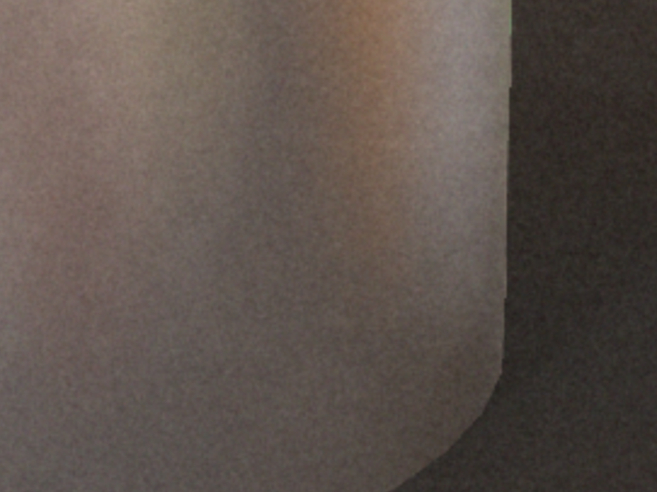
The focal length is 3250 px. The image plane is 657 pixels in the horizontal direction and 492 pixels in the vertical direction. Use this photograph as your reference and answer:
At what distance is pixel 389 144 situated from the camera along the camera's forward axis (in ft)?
1.78

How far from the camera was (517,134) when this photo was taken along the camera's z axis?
72.4cm

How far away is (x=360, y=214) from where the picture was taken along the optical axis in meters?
0.54

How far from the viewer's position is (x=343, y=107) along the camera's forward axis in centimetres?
53.1

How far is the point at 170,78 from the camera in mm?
510

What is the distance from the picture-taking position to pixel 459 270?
1.881 feet
